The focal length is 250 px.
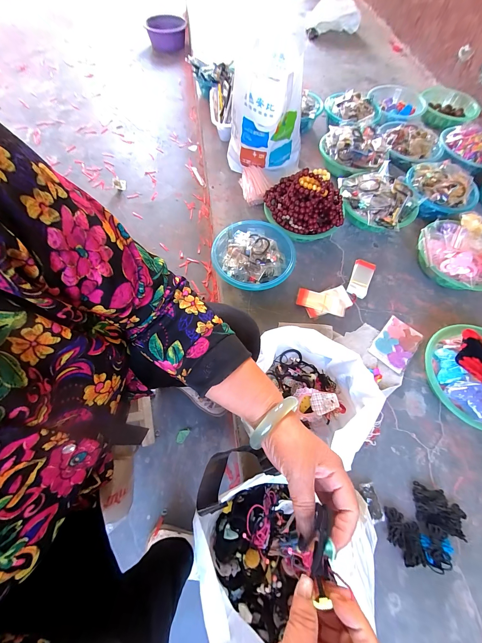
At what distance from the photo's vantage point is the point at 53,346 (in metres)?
0.20

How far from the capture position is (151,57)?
1.88m

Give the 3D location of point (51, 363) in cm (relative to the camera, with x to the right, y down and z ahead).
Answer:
(-15.8, 3.5, 20.8)

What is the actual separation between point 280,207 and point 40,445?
0.74 m

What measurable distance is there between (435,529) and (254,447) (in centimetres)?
48.1

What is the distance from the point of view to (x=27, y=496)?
20.4cm

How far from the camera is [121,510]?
0.46 m

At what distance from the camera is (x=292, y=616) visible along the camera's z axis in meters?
0.19

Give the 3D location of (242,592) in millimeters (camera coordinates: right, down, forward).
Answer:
(3, 430, 396)

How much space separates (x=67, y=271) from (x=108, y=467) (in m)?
0.28

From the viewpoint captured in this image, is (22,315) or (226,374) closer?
(22,315)

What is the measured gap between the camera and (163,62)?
71.95 inches

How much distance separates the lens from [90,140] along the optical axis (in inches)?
54.59

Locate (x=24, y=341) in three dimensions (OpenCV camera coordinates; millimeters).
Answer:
(-162, 15, 187)

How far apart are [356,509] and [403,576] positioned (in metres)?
0.44

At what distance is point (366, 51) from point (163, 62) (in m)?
1.39

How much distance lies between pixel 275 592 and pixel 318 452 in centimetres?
31.4

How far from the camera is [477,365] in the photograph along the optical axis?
1.622 ft

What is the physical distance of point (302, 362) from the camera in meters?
0.60

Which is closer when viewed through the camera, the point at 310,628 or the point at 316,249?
the point at 310,628

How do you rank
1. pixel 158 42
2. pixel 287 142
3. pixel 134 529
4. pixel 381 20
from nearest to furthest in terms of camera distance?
pixel 134 529 < pixel 287 142 < pixel 381 20 < pixel 158 42

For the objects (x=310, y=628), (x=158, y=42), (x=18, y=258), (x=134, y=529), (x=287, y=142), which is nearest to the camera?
(x=18, y=258)

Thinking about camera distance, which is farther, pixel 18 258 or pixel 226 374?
pixel 226 374
